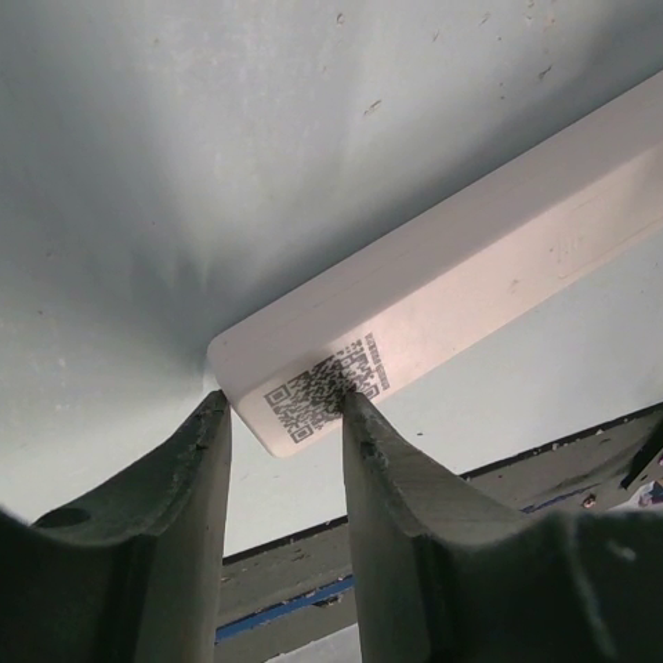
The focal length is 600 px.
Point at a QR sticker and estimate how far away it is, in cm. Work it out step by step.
Pixel: (305, 399)
Opposite edges: (279, 420), (380, 360)
Apparent size = √((380 - 279)² + (420 - 360)²) = 117 px
Real size ≈ 2.8 cm
Depth = focal length × real size / apparent size = 600 × 2.8 / 117 = 14.4 cm
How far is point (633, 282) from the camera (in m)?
0.220
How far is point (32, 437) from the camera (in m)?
0.140
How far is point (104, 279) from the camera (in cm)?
12.0
